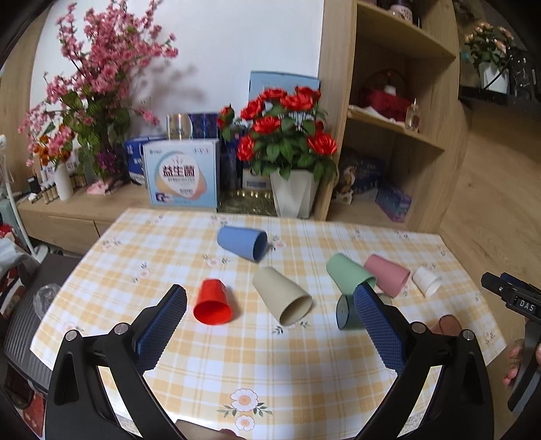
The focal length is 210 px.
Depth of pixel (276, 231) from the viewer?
approximately 59.3 cm

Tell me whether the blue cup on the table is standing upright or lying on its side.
The blue cup is lying on its side.

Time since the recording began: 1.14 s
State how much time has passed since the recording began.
1.14 s have passed since the recording began.

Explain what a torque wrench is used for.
A torque wrench is used to tighten bolts or nuts to a set torque.

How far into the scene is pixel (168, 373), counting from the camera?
approximately 23.1 cm

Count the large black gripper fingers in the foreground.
There are two large black gripper fingers.

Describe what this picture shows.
A gripper reaches over a table with a flower-patterned cover and scattered colourful cups, with flower arrangements and wooden shelves behind it.

